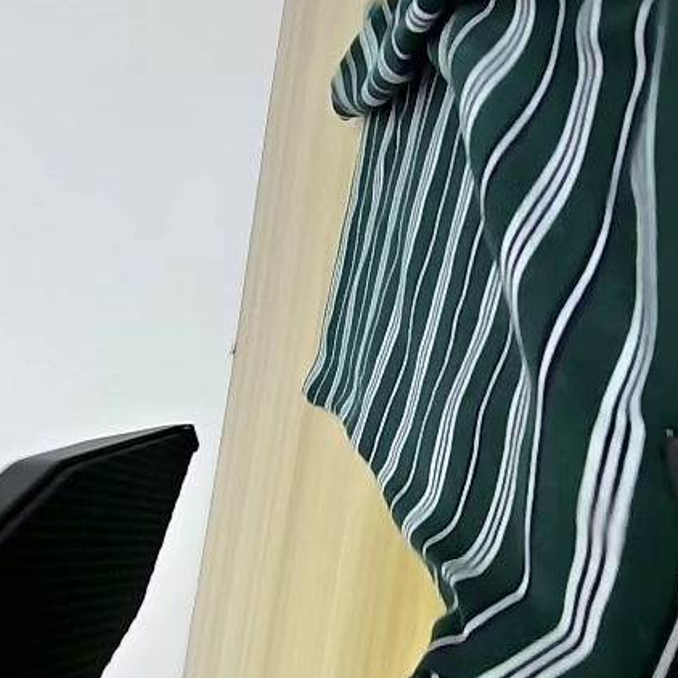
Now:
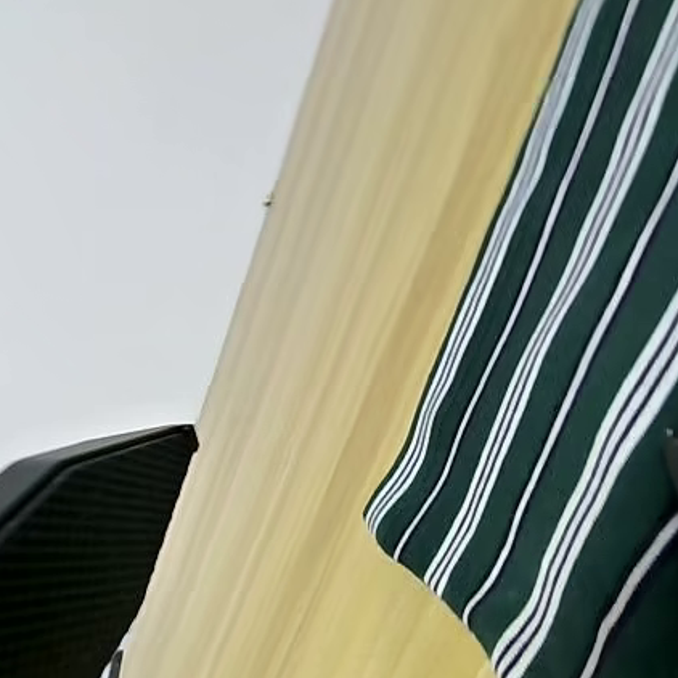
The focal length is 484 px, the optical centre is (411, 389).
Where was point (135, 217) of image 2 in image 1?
[101, 383]
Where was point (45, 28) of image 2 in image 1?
[8, 261]
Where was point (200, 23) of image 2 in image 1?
[128, 230]
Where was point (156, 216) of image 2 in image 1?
[118, 378]
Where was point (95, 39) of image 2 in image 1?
[49, 260]
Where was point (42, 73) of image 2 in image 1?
[11, 294]
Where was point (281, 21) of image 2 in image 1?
[191, 214]
